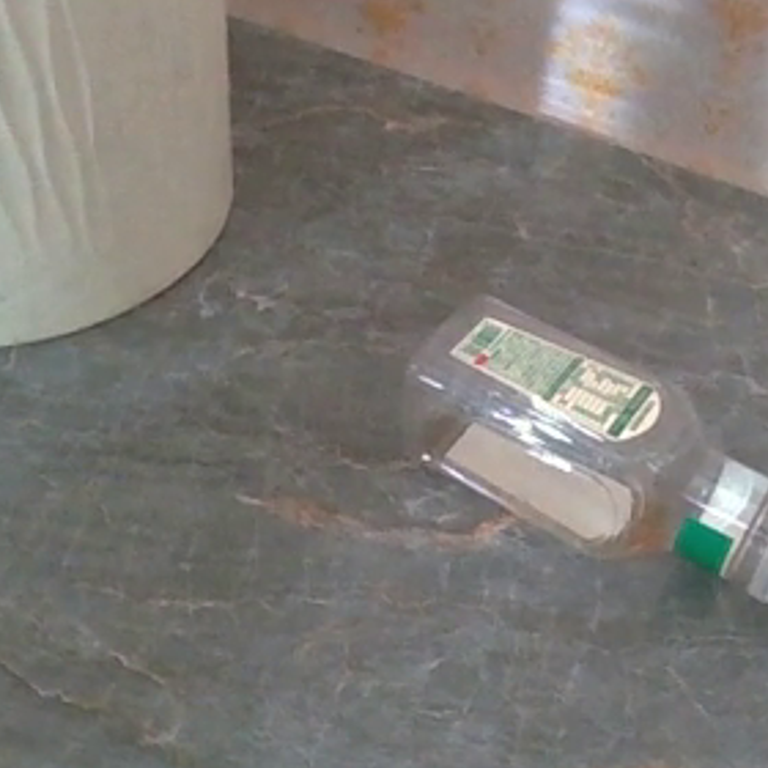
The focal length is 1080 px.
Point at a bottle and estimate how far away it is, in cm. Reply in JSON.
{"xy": [538, 421], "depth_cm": 37.6}
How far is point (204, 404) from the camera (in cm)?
44.9
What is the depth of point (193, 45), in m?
0.44
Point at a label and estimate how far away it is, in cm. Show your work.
Location: (585, 393)
Edge pixels: (463, 340), (655, 423)
Size in the image = √((655 - 463)² + (423 - 340)²) = 209 px
Real size ≈ 7.7 cm
Depth = focal length × real size / size in the image = 1080 × 7.7 / 209 = 39.8 cm
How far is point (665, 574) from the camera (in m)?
0.40
